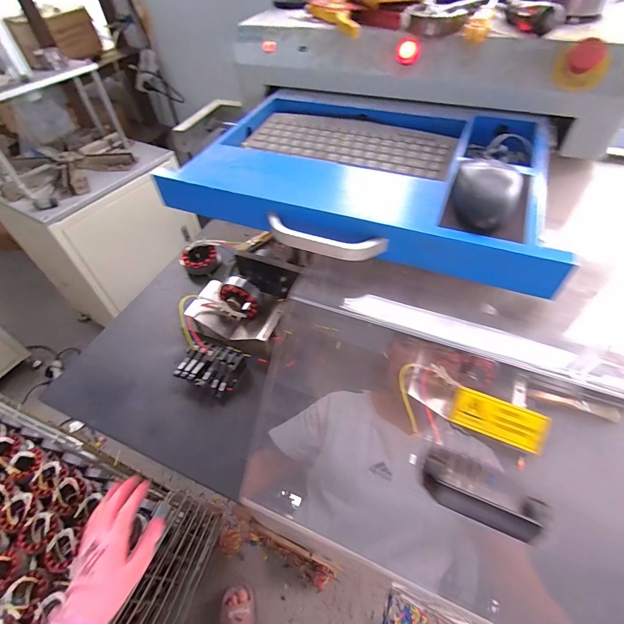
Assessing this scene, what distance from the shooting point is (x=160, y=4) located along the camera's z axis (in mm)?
1459

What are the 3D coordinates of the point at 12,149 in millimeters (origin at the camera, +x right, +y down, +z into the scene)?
(-1749, -952, 2082)

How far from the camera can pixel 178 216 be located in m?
1.565

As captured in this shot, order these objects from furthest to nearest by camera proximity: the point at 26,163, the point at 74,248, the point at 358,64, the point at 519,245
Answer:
the point at 26,163 > the point at 74,248 > the point at 358,64 > the point at 519,245

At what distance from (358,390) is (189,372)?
389 millimetres

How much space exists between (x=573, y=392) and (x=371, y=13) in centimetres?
69.1

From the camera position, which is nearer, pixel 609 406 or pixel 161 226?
pixel 609 406

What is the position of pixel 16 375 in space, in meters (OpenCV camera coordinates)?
(-1.326, 0.285, 1.600)

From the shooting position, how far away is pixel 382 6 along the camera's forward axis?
1.712ft

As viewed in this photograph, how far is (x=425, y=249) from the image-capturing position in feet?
1.243

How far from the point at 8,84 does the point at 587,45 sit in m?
1.483

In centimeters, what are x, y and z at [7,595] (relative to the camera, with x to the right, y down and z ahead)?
(-67.3, 62.6, 78.7)

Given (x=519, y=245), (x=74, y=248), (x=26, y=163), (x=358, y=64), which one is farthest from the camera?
(x=26, y=163)

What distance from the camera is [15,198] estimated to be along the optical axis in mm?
1223

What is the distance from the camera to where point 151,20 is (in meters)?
1.478

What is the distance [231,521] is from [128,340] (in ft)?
2.559

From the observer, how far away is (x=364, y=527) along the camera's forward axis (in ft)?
1.985

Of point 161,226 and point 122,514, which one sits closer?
point 122,514

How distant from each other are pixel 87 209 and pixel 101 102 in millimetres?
462

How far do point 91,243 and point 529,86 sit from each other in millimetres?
1359

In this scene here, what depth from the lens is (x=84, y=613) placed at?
1.279 feet

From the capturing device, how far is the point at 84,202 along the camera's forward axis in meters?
1.207

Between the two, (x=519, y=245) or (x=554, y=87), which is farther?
(x=554, y=87)
